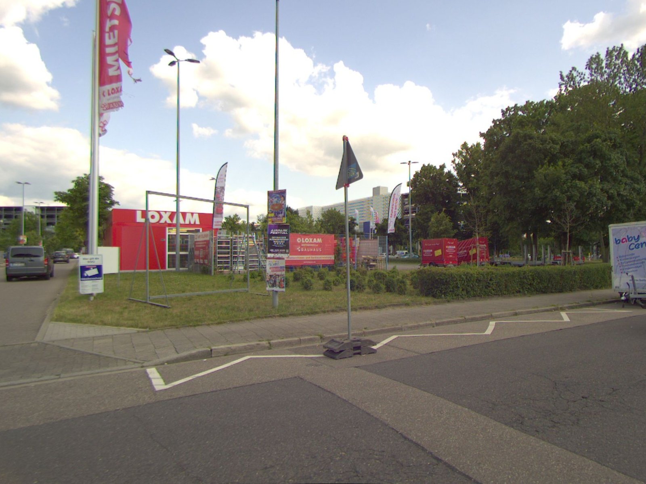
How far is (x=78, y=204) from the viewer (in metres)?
27.5

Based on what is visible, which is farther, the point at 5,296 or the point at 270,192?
the point at 5,296

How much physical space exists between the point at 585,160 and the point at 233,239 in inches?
969

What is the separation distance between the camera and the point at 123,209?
77.3 ft

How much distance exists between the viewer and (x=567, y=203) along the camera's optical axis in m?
26.3

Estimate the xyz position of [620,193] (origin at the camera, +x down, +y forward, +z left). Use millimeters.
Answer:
(-3235, 26654, -20555)

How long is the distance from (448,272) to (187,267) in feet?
56.4

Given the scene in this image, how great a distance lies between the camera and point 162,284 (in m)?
15.3

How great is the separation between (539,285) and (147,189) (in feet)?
45.5

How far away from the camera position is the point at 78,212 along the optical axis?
92.8 ft

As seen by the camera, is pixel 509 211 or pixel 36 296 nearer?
pixel 36 296

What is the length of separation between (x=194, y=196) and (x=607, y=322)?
11.3 meters

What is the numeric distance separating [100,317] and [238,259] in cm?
1285

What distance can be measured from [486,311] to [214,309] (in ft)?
22.1

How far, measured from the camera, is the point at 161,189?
11.6m

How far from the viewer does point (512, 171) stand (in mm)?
30701

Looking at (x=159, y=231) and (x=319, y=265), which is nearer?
(x=319, y=265)

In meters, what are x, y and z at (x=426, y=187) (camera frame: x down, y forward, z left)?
(-9.94, 74.42, -19.47)

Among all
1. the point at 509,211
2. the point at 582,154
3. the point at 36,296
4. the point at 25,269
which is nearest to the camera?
the point at 36,296

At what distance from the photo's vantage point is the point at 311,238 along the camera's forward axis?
23427 millimetres

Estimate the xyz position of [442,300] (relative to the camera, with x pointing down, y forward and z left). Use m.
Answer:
(1.70, 11.88, -3.62)

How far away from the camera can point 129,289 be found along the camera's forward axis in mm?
13598

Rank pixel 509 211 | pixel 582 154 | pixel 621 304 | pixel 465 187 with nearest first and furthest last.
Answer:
pixel 621 304 < pixel 582 154 < pixel 509 211 < pixel 465 187
